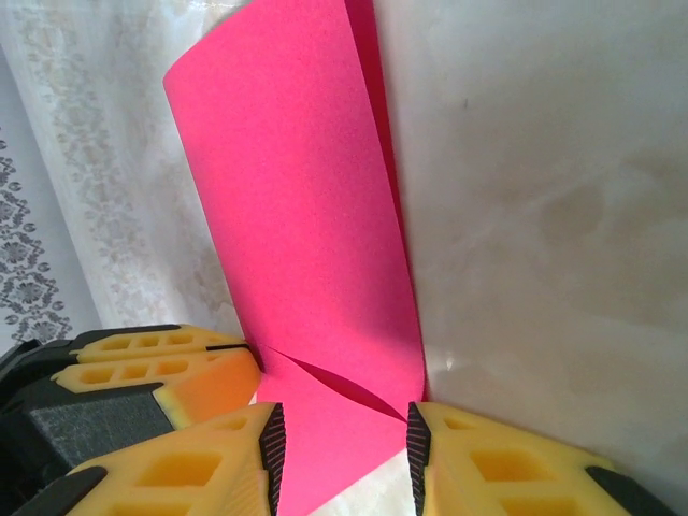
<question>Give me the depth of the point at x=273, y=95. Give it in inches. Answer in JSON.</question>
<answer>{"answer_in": 4.1}</answer>
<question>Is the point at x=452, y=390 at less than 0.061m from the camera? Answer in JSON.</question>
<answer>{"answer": false}</answer>
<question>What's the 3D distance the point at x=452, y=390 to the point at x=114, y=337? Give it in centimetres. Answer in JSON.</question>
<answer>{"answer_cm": 13.8}</answer>
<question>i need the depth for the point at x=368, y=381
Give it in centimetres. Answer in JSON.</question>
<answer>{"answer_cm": 11.0}</answer>
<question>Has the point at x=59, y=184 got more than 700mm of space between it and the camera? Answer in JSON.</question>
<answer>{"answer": false}</answer>
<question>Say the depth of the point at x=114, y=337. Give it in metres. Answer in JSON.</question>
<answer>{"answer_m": 0.166}</answer>
